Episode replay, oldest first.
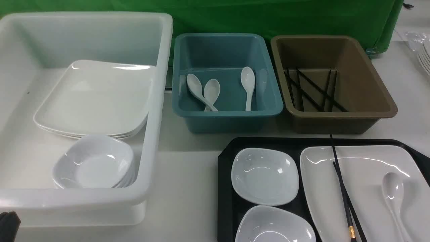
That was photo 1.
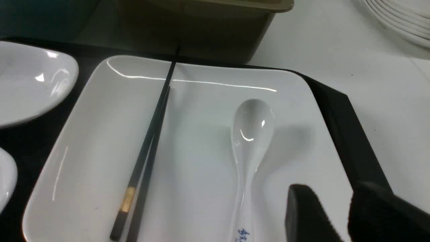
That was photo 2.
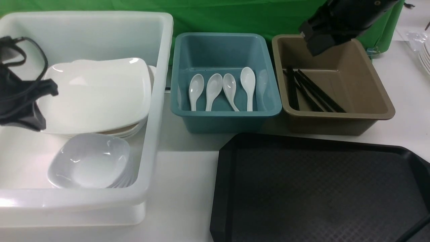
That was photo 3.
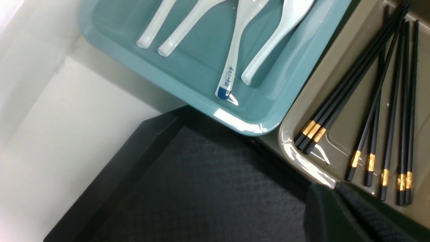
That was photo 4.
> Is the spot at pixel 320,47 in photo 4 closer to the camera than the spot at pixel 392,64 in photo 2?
yes
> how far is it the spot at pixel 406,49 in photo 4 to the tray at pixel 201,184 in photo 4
32.1 centimetres
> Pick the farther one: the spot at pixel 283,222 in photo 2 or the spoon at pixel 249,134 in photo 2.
the spoon at pixel 249,134 in photo 2
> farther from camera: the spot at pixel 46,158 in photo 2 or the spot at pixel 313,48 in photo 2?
the spot at pixel 313,48 in photo 2
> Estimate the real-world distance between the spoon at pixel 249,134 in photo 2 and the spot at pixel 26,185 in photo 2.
19.1 centimetres
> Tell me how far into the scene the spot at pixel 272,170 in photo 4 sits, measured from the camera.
38.1 centimetres
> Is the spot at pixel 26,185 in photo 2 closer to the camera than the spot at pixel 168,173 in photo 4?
yes
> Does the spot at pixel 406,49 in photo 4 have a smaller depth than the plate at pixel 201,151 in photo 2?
no
